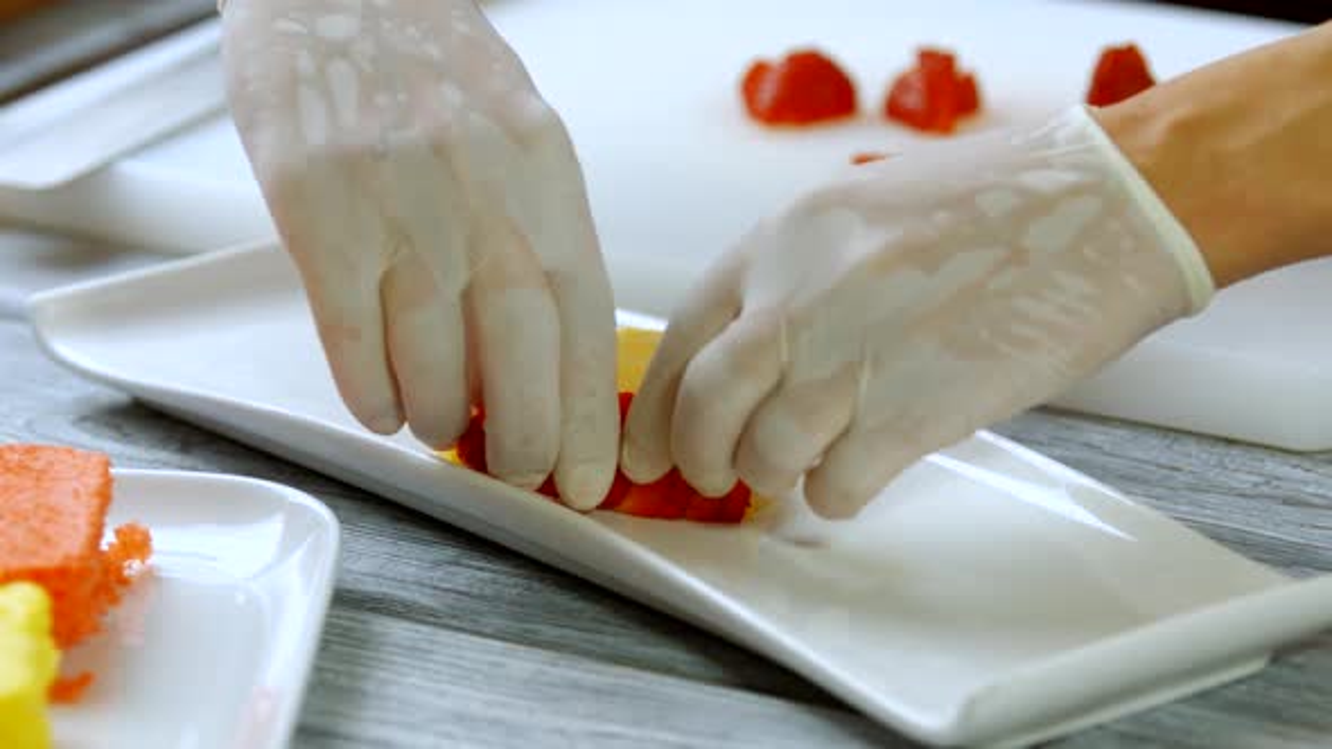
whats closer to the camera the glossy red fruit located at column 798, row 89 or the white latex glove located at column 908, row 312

The white latex glove.

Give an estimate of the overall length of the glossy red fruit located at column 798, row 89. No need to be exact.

4 centimeters.

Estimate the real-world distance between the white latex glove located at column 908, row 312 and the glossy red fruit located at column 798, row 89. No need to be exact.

30 centimeters.

